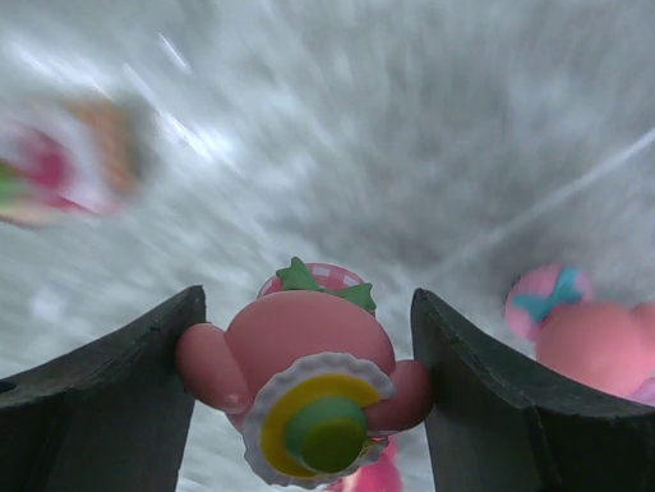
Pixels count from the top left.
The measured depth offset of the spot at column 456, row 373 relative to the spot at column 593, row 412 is 3.5 centimeters.
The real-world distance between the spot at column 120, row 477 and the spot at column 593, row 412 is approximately 7.7 centimeters.
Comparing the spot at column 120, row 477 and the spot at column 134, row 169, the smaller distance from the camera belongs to the spot at column 120, row 477.
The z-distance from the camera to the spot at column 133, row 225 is 22.2 centimeters.
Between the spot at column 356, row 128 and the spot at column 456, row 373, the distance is 12.6 centimeters.
